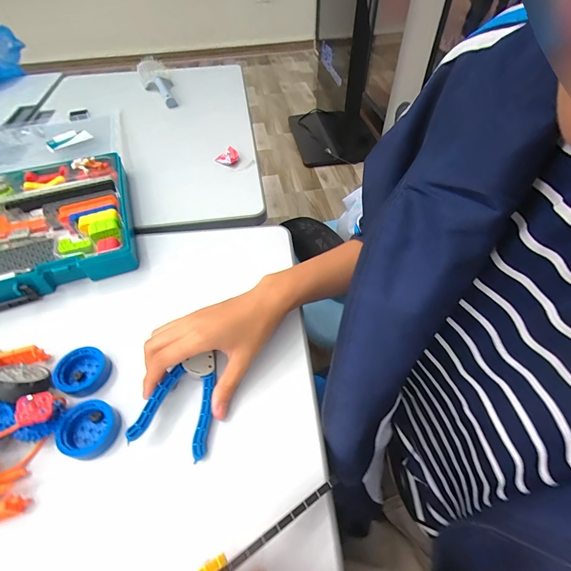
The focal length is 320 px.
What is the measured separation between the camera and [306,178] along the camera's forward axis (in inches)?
70.35

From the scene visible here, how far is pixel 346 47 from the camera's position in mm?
2137

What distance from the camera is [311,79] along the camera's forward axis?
2351 millimetres

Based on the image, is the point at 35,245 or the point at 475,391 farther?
the point at 35,245

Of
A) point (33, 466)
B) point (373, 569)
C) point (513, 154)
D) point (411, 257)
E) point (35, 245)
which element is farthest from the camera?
point (35, 245)

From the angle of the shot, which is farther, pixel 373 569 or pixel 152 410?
pixel 373 569

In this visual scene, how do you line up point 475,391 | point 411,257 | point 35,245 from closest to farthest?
1. point 411,257
2. point 475,391
3. point 35,245

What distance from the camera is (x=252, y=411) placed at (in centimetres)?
32.4

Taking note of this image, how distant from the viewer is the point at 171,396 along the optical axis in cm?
32.4

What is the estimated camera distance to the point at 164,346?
0.304m

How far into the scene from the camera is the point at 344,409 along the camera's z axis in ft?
0.780

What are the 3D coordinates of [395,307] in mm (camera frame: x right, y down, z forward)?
(64, 13, 187)

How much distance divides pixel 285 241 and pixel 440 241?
325 mm

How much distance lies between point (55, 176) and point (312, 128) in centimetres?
160.5

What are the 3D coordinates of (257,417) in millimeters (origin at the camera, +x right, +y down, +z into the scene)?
(-28, 132, 321)

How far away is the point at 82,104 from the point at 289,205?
2.852 feet

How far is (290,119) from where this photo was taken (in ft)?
6.593

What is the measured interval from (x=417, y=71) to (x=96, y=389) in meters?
1.733

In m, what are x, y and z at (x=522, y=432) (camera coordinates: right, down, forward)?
(0.135, 0.084, 0.184)

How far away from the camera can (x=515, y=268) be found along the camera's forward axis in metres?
0.175

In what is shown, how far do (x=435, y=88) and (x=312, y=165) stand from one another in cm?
147.5

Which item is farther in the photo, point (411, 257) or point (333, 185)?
point (333, 185)

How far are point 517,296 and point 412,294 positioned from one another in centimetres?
5.6
